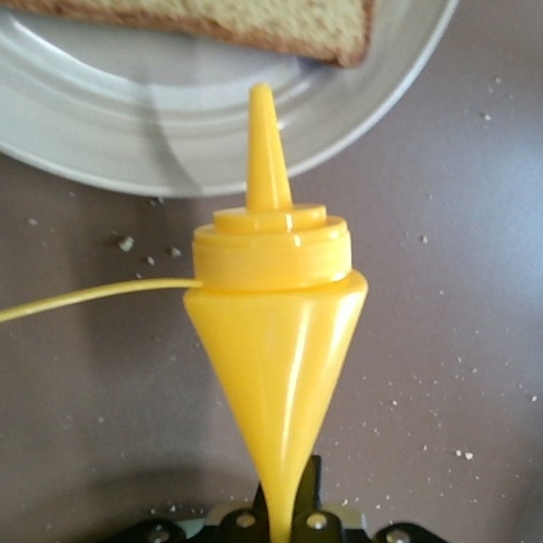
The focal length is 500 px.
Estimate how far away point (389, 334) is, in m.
0.282
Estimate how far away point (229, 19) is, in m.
0.144
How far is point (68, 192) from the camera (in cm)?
16.2
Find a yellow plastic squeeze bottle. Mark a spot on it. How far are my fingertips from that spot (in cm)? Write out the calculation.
Where the fingertips would meet: at (296, 485), depth: about 16.4 cm
Yellow plastic squeeze bottle: at (276, 305), depth: about 11.3 cm
Ahead = object depth - fingertip depth = 11.3 - 16.4 = -5.1 cm
Right of the fingertips: about -0.1 cm
Down from the fingertips: about -6.0 cm
Total distance = sqrt(ahead^2 + right^2 + down^2) = sqrt((-5.1)^2 + (-0.1)^2 + (-6.0)^2) = 7.9 cm
